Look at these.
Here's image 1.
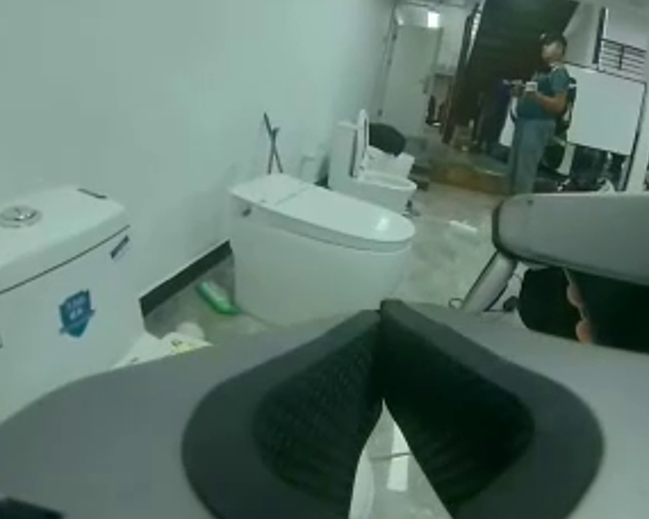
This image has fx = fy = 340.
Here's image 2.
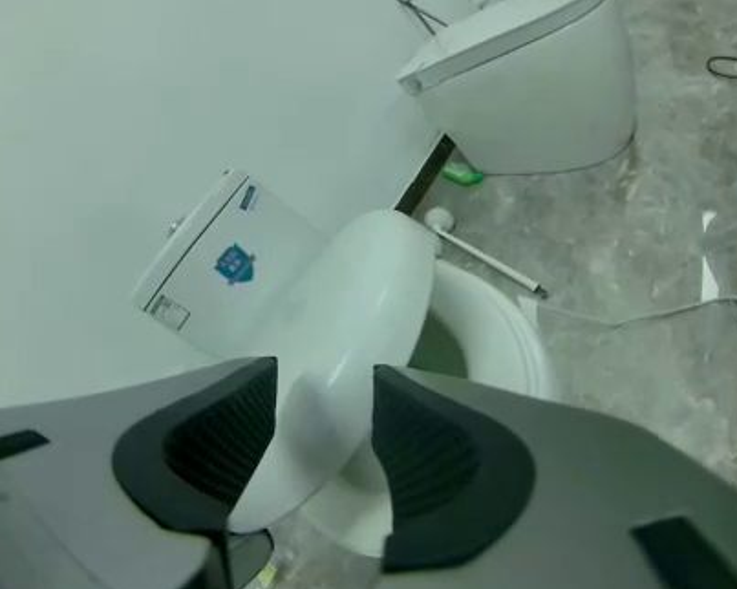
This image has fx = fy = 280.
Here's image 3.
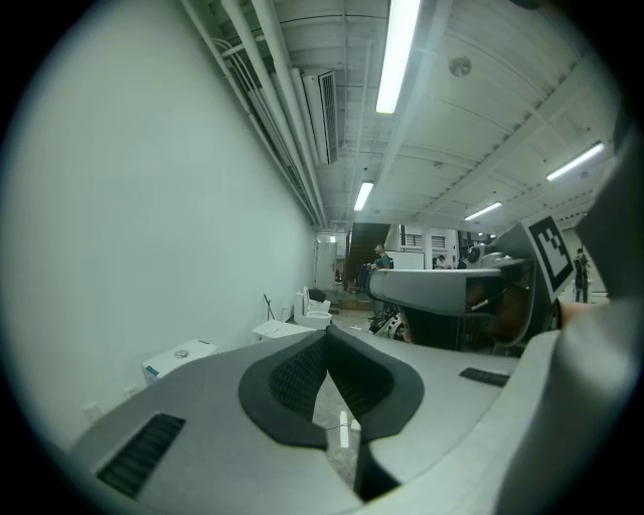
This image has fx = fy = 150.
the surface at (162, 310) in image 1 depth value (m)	1.37
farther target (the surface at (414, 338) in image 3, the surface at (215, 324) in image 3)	surface at (215, 324) in image 3
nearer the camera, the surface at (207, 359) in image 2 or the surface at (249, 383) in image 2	surface at (249, 383) in image 2
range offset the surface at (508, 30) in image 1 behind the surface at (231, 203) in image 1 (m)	1.96
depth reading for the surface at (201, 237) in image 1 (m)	1.55
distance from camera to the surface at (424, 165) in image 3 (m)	2.10
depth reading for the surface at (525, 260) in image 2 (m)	0.74
